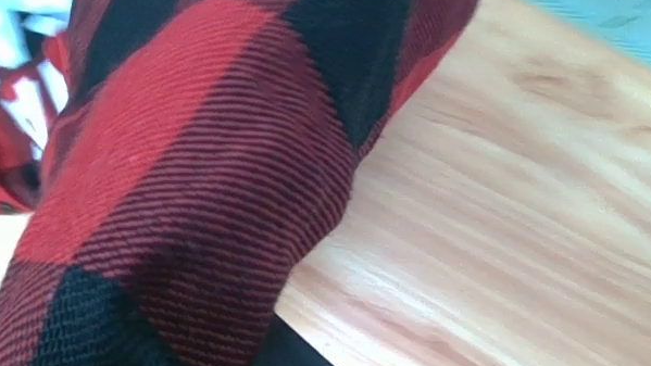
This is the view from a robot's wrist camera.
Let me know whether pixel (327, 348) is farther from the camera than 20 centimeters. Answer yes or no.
yes
